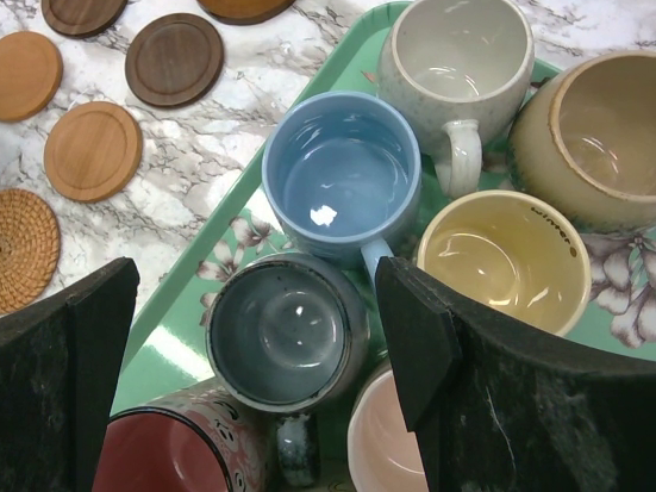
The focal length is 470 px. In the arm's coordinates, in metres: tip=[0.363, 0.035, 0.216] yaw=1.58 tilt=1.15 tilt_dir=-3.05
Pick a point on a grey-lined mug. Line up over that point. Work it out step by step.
Grey-lined mug: at (287, 332)
Going straight down, the gripper lands at: (313, 301)
Offset right in the image: about -0.019 m
Offset up in the image: about -0.021 m
Image right, in the arm's axes = (cos(yaw), sin(yaw)) = (cos(1.58), sin(1.58)) = (-0.009, 1.000)
Image up, in the arm's axes = (-sin(yaw), cos(yaw)) = (-1.000, -0.009)
Move = offset right * image right + offset up * image up = -0.019 * (-0.009, 1.000) + (-0.021) * (-1.000, -0.009) = (0.021, -0.019) m
Target = tip + move = (0.363, 0.035) + (0.021, -0.019) = (0.384, 0.016) m
Distance to move = sqrt(0.021^2 + (-0.019)^2) = 0.028 m
Already lined up (within 0.02 m)? 0.028 >= 0.02, so no
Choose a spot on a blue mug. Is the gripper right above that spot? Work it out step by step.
Blue mug: at (339, 176)
Going straight down, the gripper lands at: (313, 301)
Offset right in the image: about 0.023 m
Offset up in the image: about 0.091 m
Image right, in the arm's axes = (cos(yaw), sin(yaw)) = (cos(1.58), sin(1.58)) = (-0.009, 1.000)
Image up, in the arm's axes = (-sin(yaw), cos(yaw)) = (-1.000, -0.009)
Move = offset right * image right + offset up * image up = 0.023 * (-0.009, 1.000) + 0.091 * (-1.000, -0.009) = (-0.091, 0.022) m
Target = tip + move = (0.363, 0.035) + (-0.091, 0.022) = (0.272, 0.057) m
Distance to move = sqrt((-0.091)^2 + 0.022^2) = 0.094 m
Lined up (within 0.02 m)? 0.094 >= 0.02, so no
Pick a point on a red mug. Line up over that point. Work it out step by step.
Red mug: at (161, 456)
Going straight down, the gripper lands at: (313, 301)
Offset right in the image: about -0.102 m
Offset up in the image: about -0.099 m
Image right, in the arm's axes = (cos(yaw), sin(yaw)) = (cos(1.58), sin(1.58)) = (-0.009, 1.000)
Image up, in the arm's axes = (-sin(yaw), cos(yaw)) = (-1.000, -0.009)
Move = offset right * image right + offset up * image up = -0.102 * (-0.009, 1.000) + (-0.099) * (-1.000, -0.009) = (0.100, -0.101) m
Target = tip + move = (0.363, 0.035) + (0.100, -0.101) = (0.463, -0.066) m
Distance to move = sqrt(0.100^2 + (-0.101)^2) = 0.142 m
Already lined up (within 0.02 m)? 0.142 >= 0.02, so no
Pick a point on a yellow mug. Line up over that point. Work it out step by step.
Yellow mug: at (500, 259)
Going straight down, the gripper lands at: (313, 301)
Offset right in the image: about 0.127 m
Offset up in the image: about 0.024 m
Image right, in the arm's axes = (cos(yaw), sin(yaw)) = (cos(1.58), sin(1.58)) = (-0.009, 1.000)
Image up, in the arm's axes = (-sin(yaw), cos(yaw)) = (-1.000, -0.009)
Move = offset right * image right + offset up * image up = 0.127 * (-0.009, 1.000) + 0.024 * (-1.000, -0.009) = (-0.025, 0.127) m
Target = tip + move = (0.363, 0.035) + (-0.025, 0.127) = (0.338, 0.162) m
Distance to move = sqrt((-0.025)^2 + 0.127^2) = 0.129 m
Already lined up (within 0.02 m)? 0.129 >= 0.02, so no
